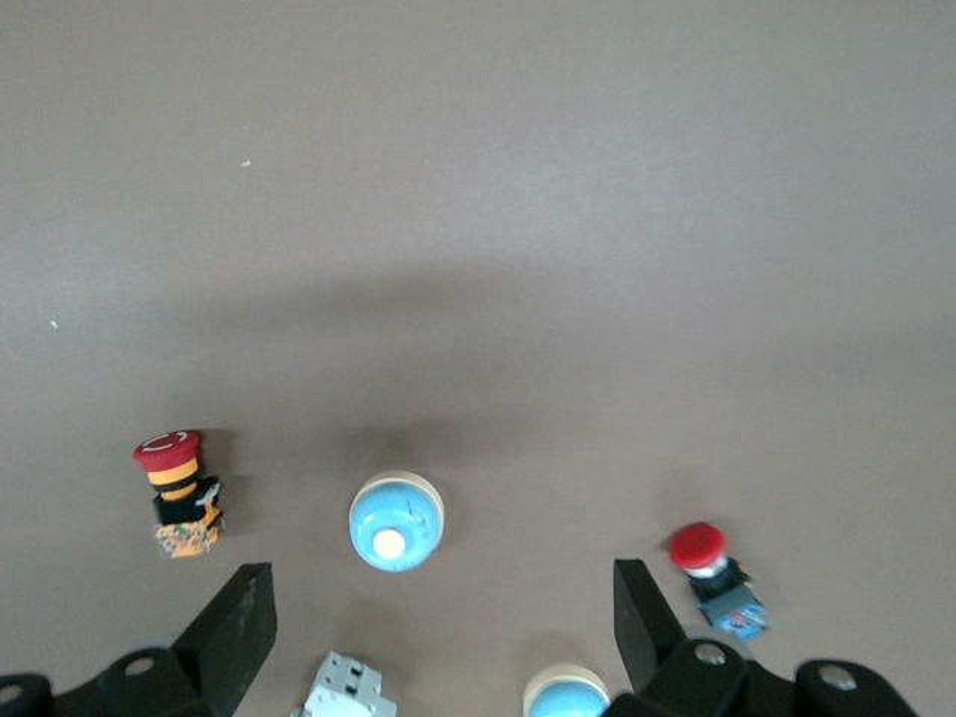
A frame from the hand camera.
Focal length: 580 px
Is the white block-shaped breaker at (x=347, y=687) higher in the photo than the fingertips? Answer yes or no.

no

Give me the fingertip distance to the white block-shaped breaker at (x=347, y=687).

30.5 centimetres

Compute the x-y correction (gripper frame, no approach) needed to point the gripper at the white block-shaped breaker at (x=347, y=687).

left 8.1 centimetres, down 19.6 centimetres

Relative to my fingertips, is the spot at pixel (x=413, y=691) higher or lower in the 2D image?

lower

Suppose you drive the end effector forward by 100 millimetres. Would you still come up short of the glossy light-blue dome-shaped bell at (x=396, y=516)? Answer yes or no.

yes

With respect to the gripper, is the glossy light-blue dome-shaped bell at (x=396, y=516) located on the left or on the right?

left

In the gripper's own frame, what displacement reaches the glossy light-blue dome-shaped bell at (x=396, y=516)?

left 4.1 centimetres, down 6.1 centimetres, forward 19.6 centimetres

